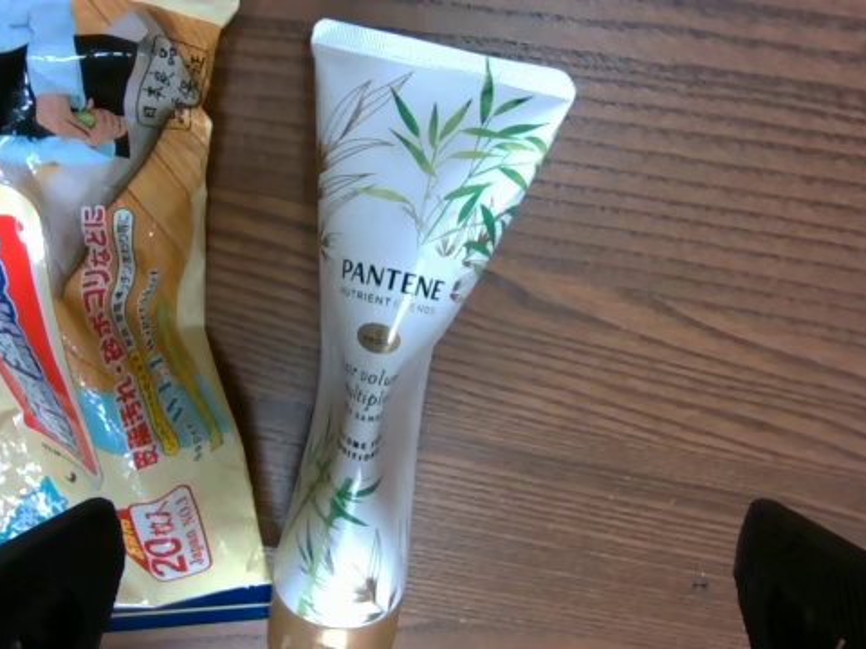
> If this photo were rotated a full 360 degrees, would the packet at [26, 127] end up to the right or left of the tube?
Left
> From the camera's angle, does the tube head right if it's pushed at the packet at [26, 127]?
No
